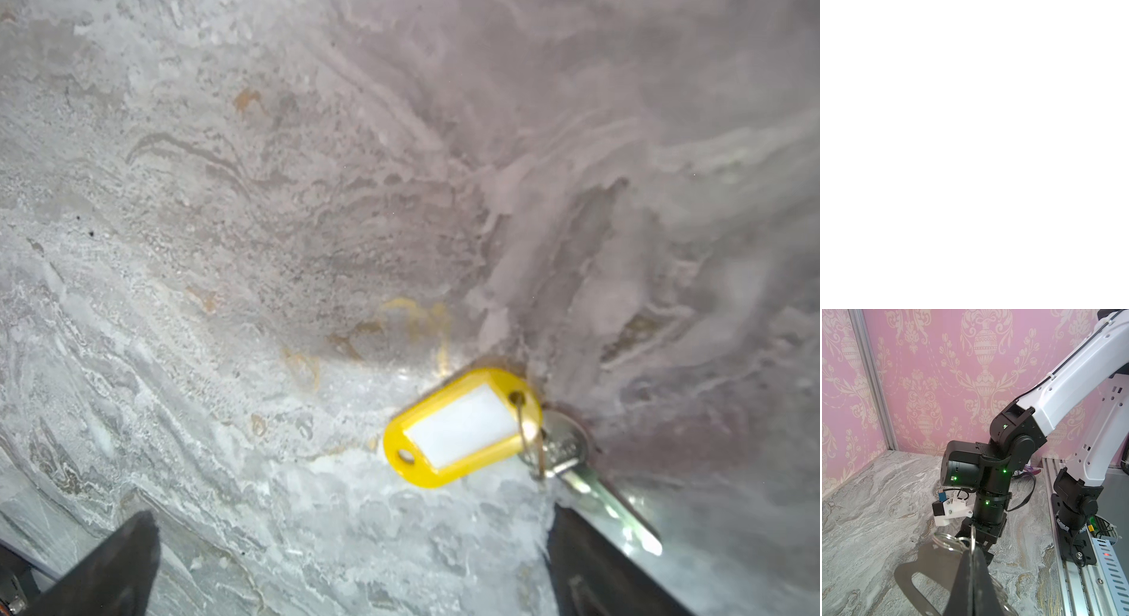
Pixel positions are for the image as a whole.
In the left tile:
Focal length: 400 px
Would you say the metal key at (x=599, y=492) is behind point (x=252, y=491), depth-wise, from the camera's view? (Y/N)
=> N
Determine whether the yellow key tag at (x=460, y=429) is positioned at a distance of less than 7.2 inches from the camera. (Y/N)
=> Y
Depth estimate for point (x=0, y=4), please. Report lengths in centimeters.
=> The camera is 11.9 centimeters from point (x=0, y=4).
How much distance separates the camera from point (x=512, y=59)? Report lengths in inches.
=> Estimated at 3.3 inches.
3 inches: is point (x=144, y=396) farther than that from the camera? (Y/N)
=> Y
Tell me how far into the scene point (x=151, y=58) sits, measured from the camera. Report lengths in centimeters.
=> About 10.8 centimeters.
